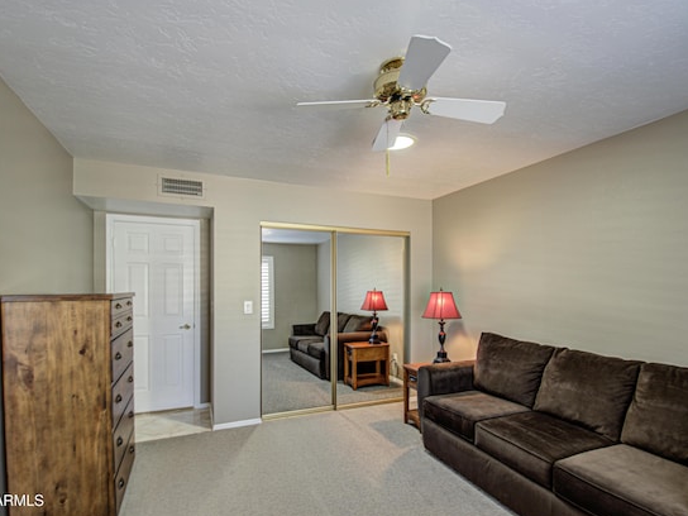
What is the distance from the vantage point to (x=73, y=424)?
2106 millimetres

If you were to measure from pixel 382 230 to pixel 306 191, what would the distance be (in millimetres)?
1025

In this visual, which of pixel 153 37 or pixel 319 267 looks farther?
pixel 319 267

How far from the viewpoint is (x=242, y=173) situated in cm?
383

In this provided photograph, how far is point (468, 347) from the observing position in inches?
165

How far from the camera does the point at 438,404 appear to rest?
310 cm

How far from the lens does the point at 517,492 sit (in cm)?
230

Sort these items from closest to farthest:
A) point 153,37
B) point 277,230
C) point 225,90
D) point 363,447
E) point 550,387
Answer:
point 153,37 < point 225,90 < point 550,387 < point 363,447 < point 277,230

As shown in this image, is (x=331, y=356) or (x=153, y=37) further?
(x=331, y=356)

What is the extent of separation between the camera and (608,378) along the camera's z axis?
2451 millimetres

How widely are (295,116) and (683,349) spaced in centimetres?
286

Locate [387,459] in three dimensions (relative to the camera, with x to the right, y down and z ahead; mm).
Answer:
(353, 1615, 3099)

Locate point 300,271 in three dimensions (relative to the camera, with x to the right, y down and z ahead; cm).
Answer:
(-48, 15, 434)

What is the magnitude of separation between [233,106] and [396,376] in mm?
3541

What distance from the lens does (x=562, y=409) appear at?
2626 mm

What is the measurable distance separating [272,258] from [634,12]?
3.44m

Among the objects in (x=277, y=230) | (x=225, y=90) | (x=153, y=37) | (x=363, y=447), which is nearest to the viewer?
(x=153, y=37)

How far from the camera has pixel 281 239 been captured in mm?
4213

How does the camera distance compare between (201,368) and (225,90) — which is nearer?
(225,90)

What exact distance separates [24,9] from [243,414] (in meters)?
3.45

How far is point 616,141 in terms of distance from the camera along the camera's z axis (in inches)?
107

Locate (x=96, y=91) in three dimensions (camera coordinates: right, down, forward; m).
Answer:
(-1.37, -0.92, 2.20)

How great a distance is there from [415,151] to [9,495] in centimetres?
319
